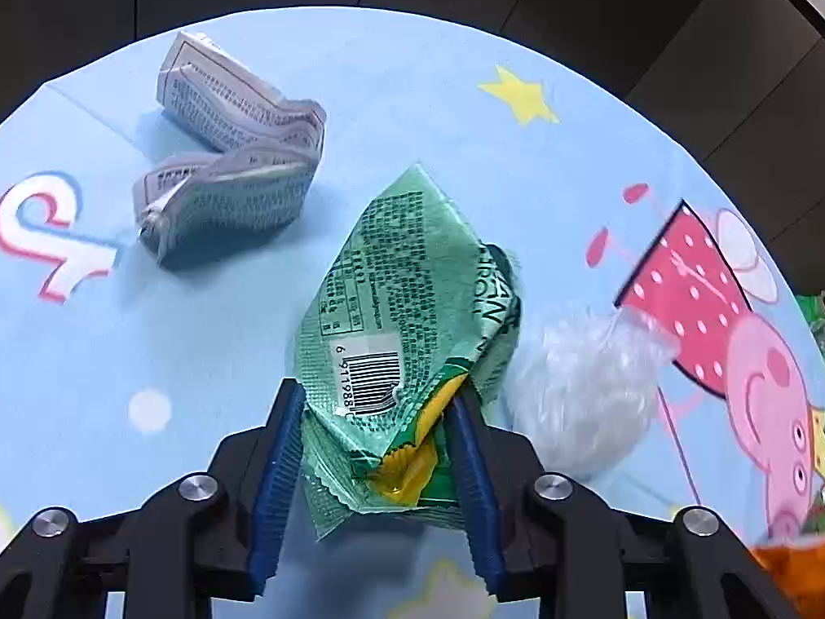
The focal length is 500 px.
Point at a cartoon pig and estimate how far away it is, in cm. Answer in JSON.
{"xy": [763, 380], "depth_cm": 22.8}
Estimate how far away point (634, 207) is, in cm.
25.8
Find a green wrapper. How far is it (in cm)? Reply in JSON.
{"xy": [414, 306], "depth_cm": 12.0}
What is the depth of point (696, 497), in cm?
17.6
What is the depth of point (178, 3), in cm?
55.7
